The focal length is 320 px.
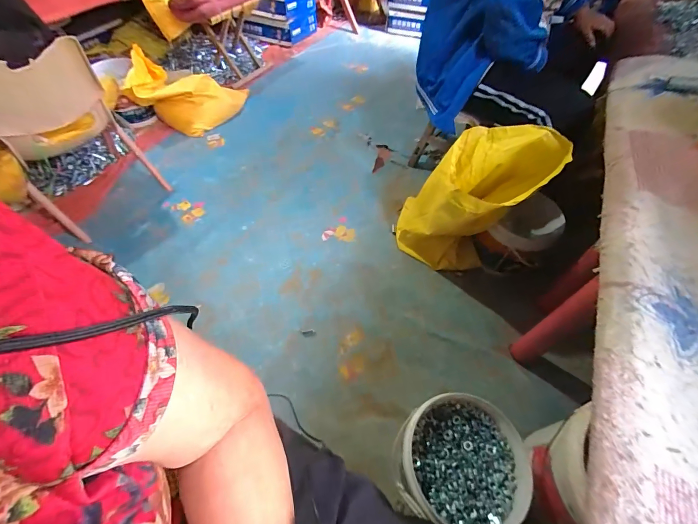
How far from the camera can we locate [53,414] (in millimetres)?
136

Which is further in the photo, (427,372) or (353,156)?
(353,156)

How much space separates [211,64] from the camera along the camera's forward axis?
1552 mm

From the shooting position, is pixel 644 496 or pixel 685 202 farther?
pixel 685 202

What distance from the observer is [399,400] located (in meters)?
0.77

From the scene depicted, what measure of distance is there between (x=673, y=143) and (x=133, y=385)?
0.82 meters

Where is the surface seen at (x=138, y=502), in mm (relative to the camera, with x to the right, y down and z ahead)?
(-132, 151, 201)

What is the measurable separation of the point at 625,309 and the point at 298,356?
66.8cm

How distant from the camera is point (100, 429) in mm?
158

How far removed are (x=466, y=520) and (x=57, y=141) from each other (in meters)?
1.30

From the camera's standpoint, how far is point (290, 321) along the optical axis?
874 mm

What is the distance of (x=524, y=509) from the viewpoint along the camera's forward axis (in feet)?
1.73

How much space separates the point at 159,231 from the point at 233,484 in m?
1.05

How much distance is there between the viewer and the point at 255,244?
3.414 feet

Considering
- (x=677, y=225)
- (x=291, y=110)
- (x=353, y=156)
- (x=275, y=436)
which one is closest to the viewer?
(x=275, y=436)

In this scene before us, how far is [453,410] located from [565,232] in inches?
21.46

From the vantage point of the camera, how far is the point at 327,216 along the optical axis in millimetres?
1115

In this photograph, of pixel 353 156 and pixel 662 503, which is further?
pixel 353 156

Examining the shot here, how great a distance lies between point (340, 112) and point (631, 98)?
1.10 metres

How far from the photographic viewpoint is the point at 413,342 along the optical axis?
0.85 metres

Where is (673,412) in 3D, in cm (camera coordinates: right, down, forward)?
(30.6, 14.2, 30.1)

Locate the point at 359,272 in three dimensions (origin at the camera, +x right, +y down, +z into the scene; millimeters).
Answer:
(33, 33, 964)

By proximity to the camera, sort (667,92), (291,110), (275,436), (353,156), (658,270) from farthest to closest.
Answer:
(291,110) → (353,156) → (667,92) → (658,270) → (275,436)
